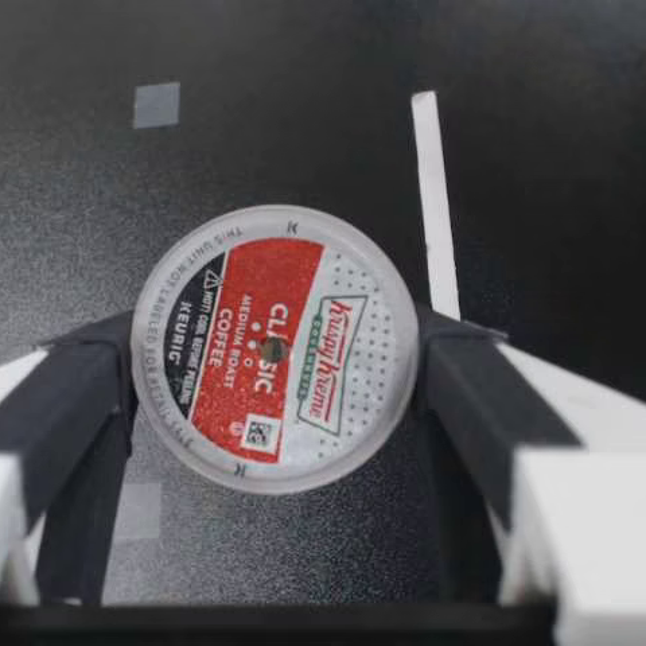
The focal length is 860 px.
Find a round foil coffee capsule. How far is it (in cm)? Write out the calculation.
Pixel: (276, 326)
Endpoints: (274, 206), (274, 493)
Span in pixels = 493 - 206 = 287 px
Physical span: about 3.7 cm
Depth = focal length * physical span / span in pixels = 860 * 3.7 / 287 = 11.1 cm
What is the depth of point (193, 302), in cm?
11.4
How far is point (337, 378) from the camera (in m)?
0.110
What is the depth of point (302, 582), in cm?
25.7
